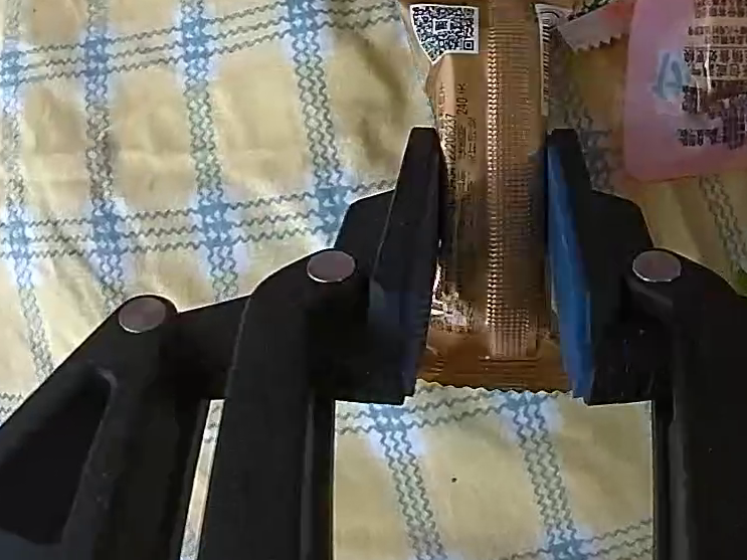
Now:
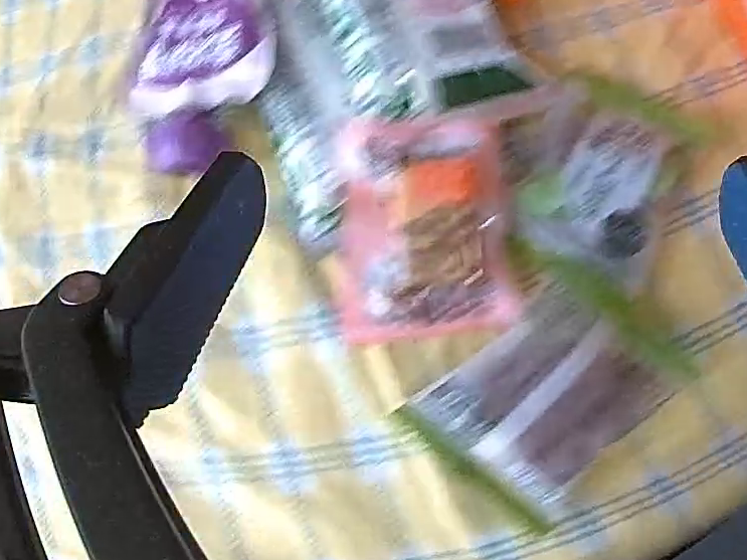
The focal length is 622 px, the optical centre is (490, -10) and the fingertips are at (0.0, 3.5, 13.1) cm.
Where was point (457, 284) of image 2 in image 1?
out of view
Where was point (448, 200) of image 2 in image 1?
out of view
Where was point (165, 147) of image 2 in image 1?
out of view
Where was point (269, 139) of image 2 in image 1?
out of view
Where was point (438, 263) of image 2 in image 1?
out of view
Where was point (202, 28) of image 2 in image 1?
out of view
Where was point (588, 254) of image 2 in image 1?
out of view
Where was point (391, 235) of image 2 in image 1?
[699, 13]
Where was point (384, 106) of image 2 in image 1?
out of view
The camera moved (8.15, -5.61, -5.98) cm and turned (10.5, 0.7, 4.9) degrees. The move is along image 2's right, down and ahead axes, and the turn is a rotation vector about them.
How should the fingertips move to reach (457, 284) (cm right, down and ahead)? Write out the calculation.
Same point in image 1: out of view, so can't triangulate
Estimated depth ≈ 19.2 cm
Right of the camera ≈ -1.1 cm
Down from the camera ≈ 9.8 cm
From the fingertips = (right, down, depth) - fingertips = (-1.1, 9.8, 19.2) - (0.0, 3.5, 13.1) = (-1.1, 6.3, 6.1) cm
If I closed now, would that point be between the fingertips? no
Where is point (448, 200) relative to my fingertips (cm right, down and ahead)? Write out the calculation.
Same point in image 1: out of view, so can't triangulate
Estimated depth ≈ 20.1 cm
Right of the camera ≈ -1.4 cm
Down from the camera ≈ 7.1 cm
From the fingertips = (right, down, depth) - fingertips = (-1.4, 7.1, 20.1) - (0.0, 3.5, 13.1) = (-1.4, 3.6, 7.0) cm
If I closed now, would that point be between the fingertips? no
